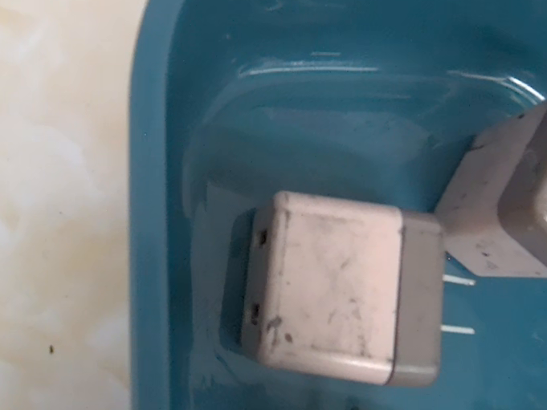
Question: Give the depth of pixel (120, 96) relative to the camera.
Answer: 14.8 centimetres

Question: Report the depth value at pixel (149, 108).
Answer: 8.5 centimetres

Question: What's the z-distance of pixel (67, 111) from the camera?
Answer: 14.3 centimetres

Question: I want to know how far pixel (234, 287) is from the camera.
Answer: 14.9 centimetres

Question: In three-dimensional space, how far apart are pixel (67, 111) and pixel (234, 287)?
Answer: 6.4 centimetres

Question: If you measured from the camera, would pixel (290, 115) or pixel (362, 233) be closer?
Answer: pixel (362, 233)

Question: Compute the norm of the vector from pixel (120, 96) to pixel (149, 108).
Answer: 6.9 centimetres

